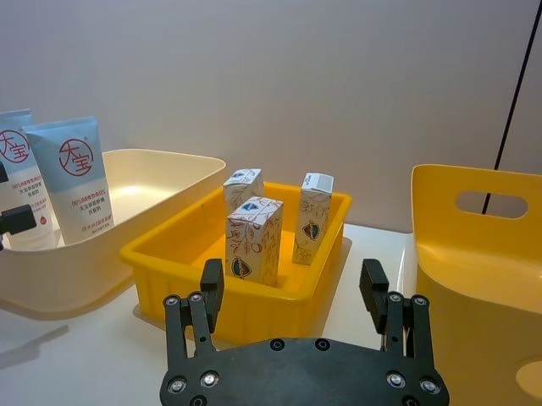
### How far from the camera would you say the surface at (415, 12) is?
Around 406 mm.

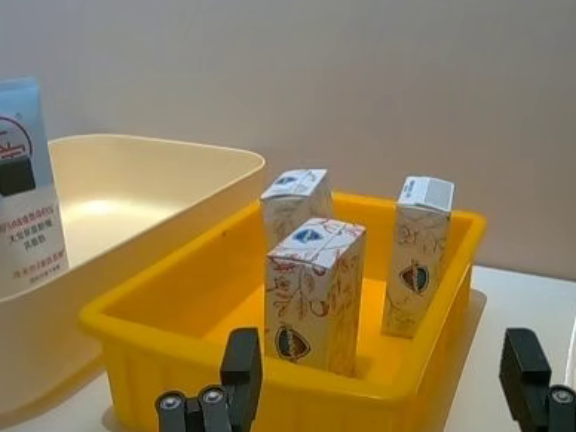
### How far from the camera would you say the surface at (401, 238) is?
Around 374 mm.

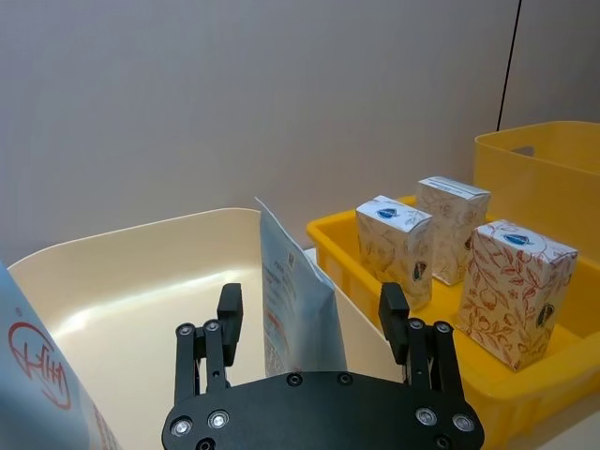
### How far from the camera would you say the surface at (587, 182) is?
Around 350 mm.

